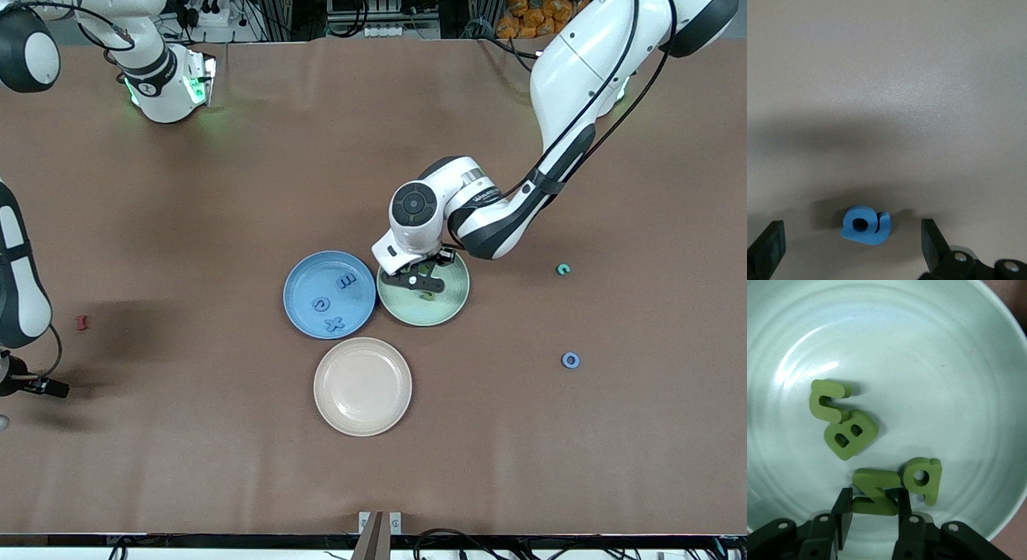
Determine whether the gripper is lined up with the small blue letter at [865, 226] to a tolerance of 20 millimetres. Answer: yes
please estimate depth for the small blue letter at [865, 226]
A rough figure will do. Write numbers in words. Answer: one hundred sixty-five millimetres
